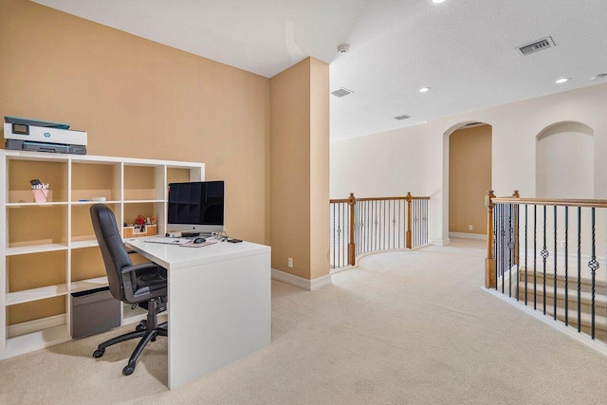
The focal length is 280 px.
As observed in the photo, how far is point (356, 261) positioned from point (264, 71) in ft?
10.7

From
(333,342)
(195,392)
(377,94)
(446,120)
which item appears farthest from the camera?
(446,120)

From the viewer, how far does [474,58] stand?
3.43m

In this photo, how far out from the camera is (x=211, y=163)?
3.41 meters

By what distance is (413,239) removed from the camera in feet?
20.4

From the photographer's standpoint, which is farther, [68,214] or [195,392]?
[68,214]

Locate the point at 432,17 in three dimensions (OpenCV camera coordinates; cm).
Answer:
(123, -175, 266)

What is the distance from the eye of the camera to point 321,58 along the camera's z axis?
341 centimetres

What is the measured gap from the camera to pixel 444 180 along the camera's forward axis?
6129mm

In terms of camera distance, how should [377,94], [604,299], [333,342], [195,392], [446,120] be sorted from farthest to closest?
1. [446,120]
2. [377,94]
3. [604,299]
4. [333,342]
5. [195,392]

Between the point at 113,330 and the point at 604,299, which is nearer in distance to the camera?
the point at 113,330

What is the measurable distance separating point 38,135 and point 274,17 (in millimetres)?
2173

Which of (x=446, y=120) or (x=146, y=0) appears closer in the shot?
(x=146, y=0)

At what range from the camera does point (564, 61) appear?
346 centimetres

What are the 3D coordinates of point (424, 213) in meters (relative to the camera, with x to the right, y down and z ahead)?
(2.73, 0.26, 6.34)

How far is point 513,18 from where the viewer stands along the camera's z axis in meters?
2.65

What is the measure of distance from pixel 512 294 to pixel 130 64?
16.9ft

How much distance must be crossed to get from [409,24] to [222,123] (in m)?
2.32

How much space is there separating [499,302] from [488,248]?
61 cm

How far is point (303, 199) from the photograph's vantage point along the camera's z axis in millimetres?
3467

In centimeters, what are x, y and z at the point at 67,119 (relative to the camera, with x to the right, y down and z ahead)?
(-211, -74, 251)

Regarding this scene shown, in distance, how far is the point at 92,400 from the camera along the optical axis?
5.20ft

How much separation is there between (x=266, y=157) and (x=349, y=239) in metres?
1.90
